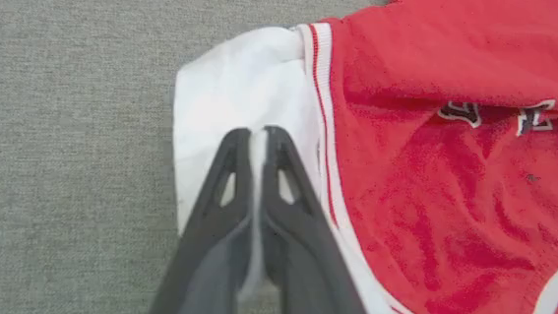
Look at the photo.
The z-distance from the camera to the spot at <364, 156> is 20.2cm.
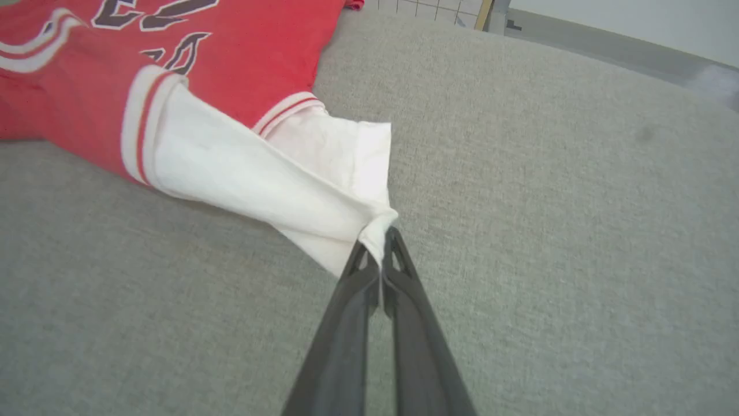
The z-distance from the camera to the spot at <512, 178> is 17.2cm.
